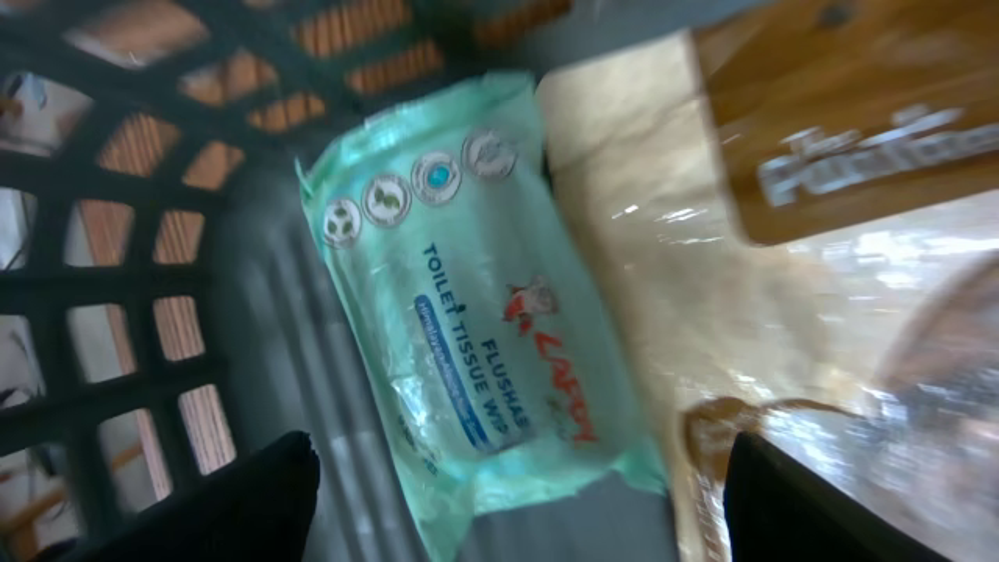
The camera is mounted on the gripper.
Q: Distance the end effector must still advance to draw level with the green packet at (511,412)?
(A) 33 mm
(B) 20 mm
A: A
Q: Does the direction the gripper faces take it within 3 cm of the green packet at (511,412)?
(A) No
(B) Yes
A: B
